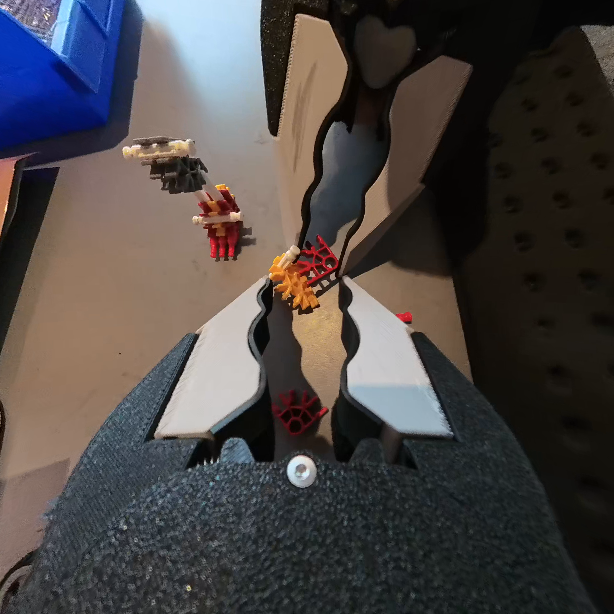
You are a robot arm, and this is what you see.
Let me know the depth of the spot at pixel x=527, y=255.
Answer: Approximately 5.0 inches.
What's the distance to the spot at pixel x=515, y=315 from the camera position?
Answer: Approximately 4.8 inches.
Is the spot at pixel x=315, y=422 less than 10 inches out from the lens?
Answer: Yes.
From this vantage point, how far off is the spot at pixel x=315, y=232?
Answer: Approximately 6.8 inches.
What's the depth to the spot at pixel x=195, y=406?
Answer: Approximately 2.7 inches.
